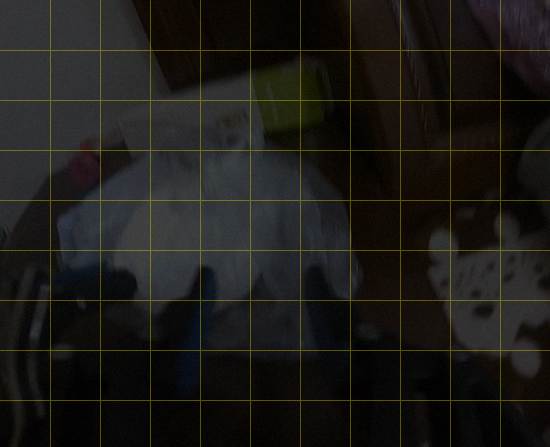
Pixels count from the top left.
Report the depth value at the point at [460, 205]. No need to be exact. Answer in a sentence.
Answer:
The point at [460, 205] lies at roughly 234 mm from the camera.
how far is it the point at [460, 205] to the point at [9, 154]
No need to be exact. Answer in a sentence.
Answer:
The Euclidean distance from the point at [460, 205] to the point at [9, 154] measures 656 mm.
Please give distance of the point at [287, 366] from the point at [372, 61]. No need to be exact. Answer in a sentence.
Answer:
Between the point at [287, 366] and the point at [372, 61], the distance is 195 mm.
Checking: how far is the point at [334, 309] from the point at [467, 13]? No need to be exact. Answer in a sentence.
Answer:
Going straight from the point at [334, 309] to the point at [467, 13] covers 242 mm.
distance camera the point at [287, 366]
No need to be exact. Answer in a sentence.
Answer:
Along the camera's viewing axis, the point at [287, 366] is 135 mm out.
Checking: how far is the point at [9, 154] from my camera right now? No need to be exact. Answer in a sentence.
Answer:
The image puts the point at [9, 154] at a depth of 368 mm.
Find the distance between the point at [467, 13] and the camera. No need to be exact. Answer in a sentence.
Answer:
From where the picture was taken, the point at [467, 13] is about 159 mm away.
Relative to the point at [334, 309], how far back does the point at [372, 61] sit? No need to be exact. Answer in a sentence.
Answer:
The difference in camera distance, the point at [372, 61] minus the point at [334, 309], is 87 mm.
